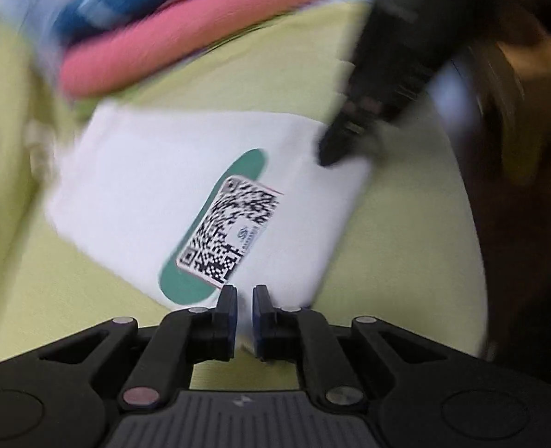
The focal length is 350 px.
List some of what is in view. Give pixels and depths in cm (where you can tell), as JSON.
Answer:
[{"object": "white fabric shopping bag", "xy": [133, 190]}, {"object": "QR label", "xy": [230, 227]}, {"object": "rolled pink towel", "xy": [188, 33], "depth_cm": 43.2}]

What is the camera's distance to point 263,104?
0.31 meters

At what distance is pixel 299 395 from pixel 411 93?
0.14 metres

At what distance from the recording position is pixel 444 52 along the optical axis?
12.6cm

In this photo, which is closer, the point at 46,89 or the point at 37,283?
the point at 37,283

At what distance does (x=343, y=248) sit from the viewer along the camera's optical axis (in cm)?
19.6

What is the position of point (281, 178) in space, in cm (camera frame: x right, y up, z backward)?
(0.4, 2.9, -21.9)

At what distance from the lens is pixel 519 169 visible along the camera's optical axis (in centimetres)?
51.8

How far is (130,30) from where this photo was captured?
0.45 metres

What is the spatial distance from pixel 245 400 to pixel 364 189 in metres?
0.17

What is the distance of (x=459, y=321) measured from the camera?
156 mm

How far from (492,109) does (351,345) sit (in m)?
0.76

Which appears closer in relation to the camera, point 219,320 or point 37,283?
point 219,320

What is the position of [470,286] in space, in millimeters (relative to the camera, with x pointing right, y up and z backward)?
(106, -34, -166)

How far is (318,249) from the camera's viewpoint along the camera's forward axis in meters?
0.19

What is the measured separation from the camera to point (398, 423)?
0.176 ft

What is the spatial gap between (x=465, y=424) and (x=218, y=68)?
0.46 metres
